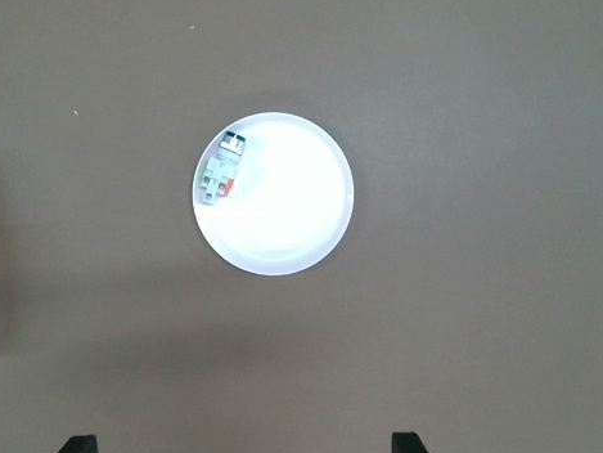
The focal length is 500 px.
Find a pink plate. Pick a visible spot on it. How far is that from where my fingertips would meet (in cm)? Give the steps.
Where the fingertips would meet: at (245, 443), depth ≈ 16.4 cm
Pink plate: at (288, 228), depth ≈ 58.9 cm
Ahead = object depth - fingertip depth = 58.9 - 16.4 = 42.5 cm
Right of the fingertips ≈ 2.3 cm
Down from the fingertips ≈ -9.9 cm
Distance = sqrt(ahead^2 + right^2 + down^2) = sqrt(42.5^2 + 2.3^2 + (-9.9)^2) = 43.7 cm
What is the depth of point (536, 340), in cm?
59.8
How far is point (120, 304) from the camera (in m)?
0.61
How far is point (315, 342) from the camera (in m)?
0.61
